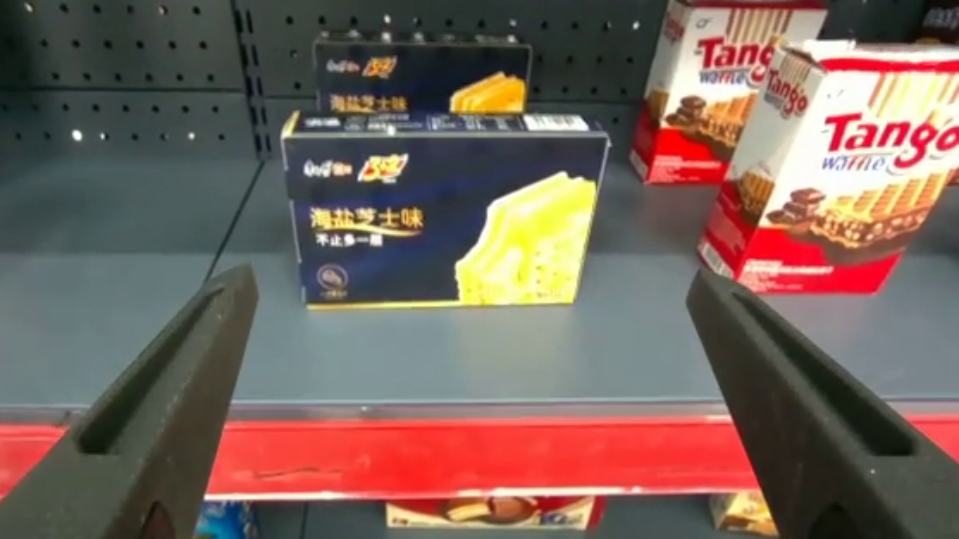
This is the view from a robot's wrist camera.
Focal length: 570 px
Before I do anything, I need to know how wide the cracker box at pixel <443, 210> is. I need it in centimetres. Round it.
Maybe 10 cm.
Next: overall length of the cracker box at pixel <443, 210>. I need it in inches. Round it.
around 6 in
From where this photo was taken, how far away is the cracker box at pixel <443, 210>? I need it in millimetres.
286 mm from the camera.
